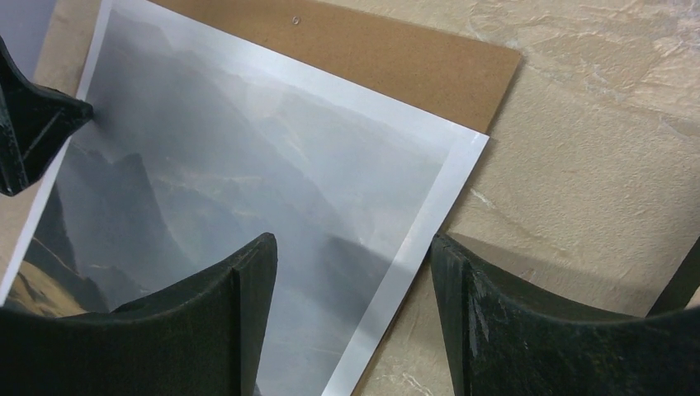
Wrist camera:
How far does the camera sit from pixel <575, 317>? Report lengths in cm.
6.4 centimeters
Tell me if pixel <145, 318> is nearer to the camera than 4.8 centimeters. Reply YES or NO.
NO
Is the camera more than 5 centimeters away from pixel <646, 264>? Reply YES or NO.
YES
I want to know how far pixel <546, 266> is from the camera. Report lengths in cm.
13.5 centimeters
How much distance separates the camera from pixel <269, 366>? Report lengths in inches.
7.1 inches
